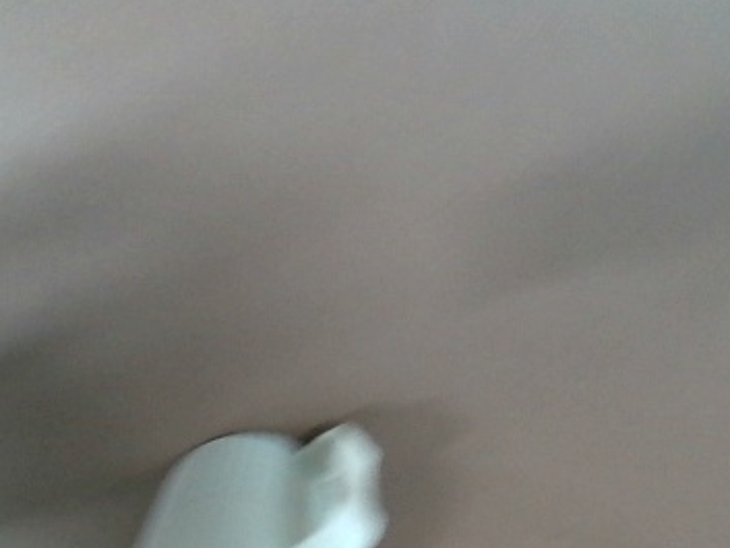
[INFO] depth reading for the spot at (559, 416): 352mm
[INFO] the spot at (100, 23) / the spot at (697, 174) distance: 236mm
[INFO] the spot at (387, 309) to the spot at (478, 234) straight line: 48mm
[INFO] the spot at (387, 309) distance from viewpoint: 338mm
